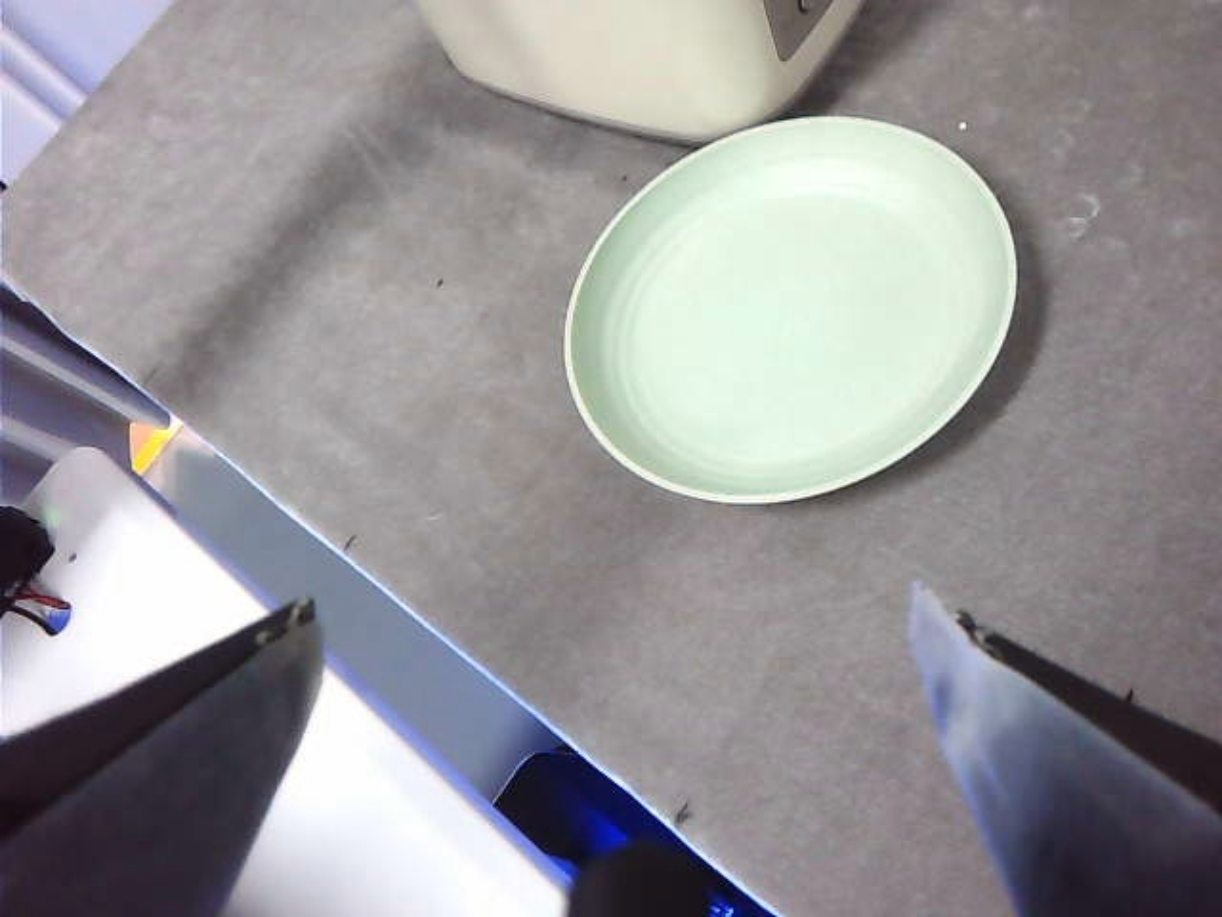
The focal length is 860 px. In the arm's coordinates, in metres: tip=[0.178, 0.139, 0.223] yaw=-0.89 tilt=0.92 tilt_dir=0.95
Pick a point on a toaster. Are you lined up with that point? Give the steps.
Toaster: pixel (694, 71)
Where the gripper would land if lowered straight down: (813, 801)
Error right in the image ≈ -0.015 m
Error up in the image ≈ 0.307 m
Image right, in the arm's axes = (cos(yaw), sin(yaw)) = (cos(-0.89), sin(-0.89)) = (0.629, -0.777)
Image up, in the arm's axes = (-sin(yaw), cos(yaw)) = (0.777, 0.629)
Move = error right × image right + error up × image up = -0.015 × (0.629, -0.777) + 0.307 × (0.777, 0.629) = (0.229, 0.205) m
Goal = tip + move = (0.178, 0.139) + (0.229, 0.205) = (0.407, 0.344) m
Distance to move = √(0.229² + 0.205²) = 0.307 m
Lined up (within 0.02 m)? 0.307 ≥ 0.02, so no
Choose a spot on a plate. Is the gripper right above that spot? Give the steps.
Plate: pixel (795, 304)
Where the gripper would land if lowered straight down: (813, 801)
Error right in the image ≈ 0.015 m (as if seen from straight overhead; perspective puts the point's pixel left of the landing spot)
Error up in the image ≈ 0.212 m
Image right, in the arm's axes = (cos(yaw), sin(yaw)) = (cos(-0.89), sin(-0.89)) = (0.629, -0.777)
Image up, in the arm's axes = (-sin(yaw), cos(yaw)) = (0.777, 0.629)
Move = error right × image right + error up × image up = 0.015 × (0.629, -0.777) + 0.212 × (0.777, 0.629) = (0.174, 0.122) m
Goal = tip + move = (0.178, 0.139) + (0.174, 0.122) = (0.352, 0.261) m
Distance to move = √(0.174² + 0.122²) = 0.213 m
Lined up (within 0.02 m)? 0.213 ≥ 0.02, so no
